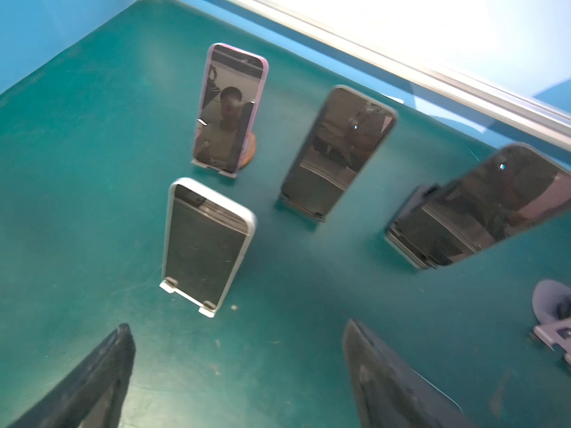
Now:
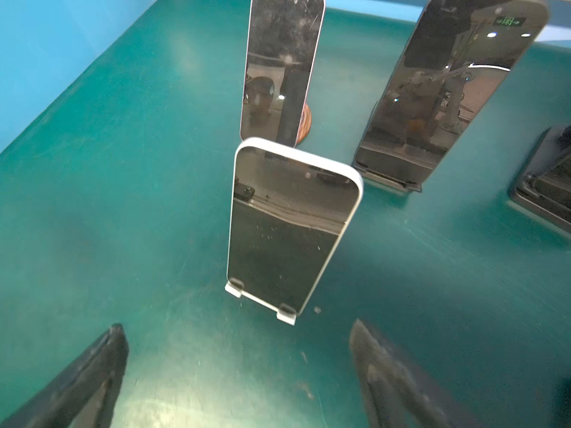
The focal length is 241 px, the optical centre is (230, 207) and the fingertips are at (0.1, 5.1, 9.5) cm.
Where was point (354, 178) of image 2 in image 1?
[248, 220]
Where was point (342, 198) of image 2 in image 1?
[241, 231]
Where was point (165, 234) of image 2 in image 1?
[114, 233]
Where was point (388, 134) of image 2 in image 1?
[305, 174]
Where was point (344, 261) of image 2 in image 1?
[261, 270]
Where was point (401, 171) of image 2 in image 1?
[312, 204]
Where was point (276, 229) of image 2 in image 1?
[201, 243]
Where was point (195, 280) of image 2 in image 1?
[136, 276]
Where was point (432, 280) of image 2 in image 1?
[321, 290]
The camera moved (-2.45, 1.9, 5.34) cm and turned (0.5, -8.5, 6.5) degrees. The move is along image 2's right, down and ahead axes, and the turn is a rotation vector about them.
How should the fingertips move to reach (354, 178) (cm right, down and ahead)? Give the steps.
In image 1: (248, 220)
Lens distortion: small
Without the rotation = (248, 220) rotated by (-0.5, 8.5, -6.5) degrees = (286, 218)
Parallax in x = 286 - 354 = -68 px
Pixels from centre = 286 - 230 = 56 px
Depth = (focal length × move right - pixels from centre × move ahead) / parallax = (241 × (-2.45) - 56 × 5.34) / (-68) = (-590.45 - 299.04) / (-68) = -889.49 / (-68) = 13.1 cm
Right of the camera = (x - centre x) × depth / focal length = (354 - 230) × 13.1 / 241 = 6.7 cm
Down from the camera = (y - centre y) × depth / focal length = (178 - 207) × 13.1 / 241 = -1.6 cm
From the fingertips = (right, down, depth) - fingertips = (6.7, -1.6, 13.1) - (0.1, 5.1, 9.5) = (6.6, -6.7, 3.6) cm
Between the fingers? no
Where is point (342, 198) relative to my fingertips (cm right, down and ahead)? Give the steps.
In image 1: (241, 231)
Lens distortion: small
Without the rotation = (241, 231) rotated by (-0.5, 8.5, -6.5) degrees = (280, 230)
Parallax in x = 280 - 342 = -62 px
Pixels from centre = 280 - 230 = 50 px
Depth = (focal length × move right - pixels from centre × move ahead) / parallax = (241 × (-2.45) - 50 × 5.34) / (-62) = (-590.45 - 267) / (-62) = -857.45 / (-62) = 13.8 cm
Right of the camera = (x - centre x) × depth / focal length = (342 - 230) × 13.8 / 241 = 6.4 cm
Down from the camera = (y - centre y) × depth / focal length = (198 - 207) × 13.8 / 241 = -0.5 cm
From the fingertips = (right, down, depth) - fingertips = (6.4, -0.5, 13.8) - (0.1, 5.1, 9.5) = (6.3, -5.6, 4.3) cm
Between the fingers? no
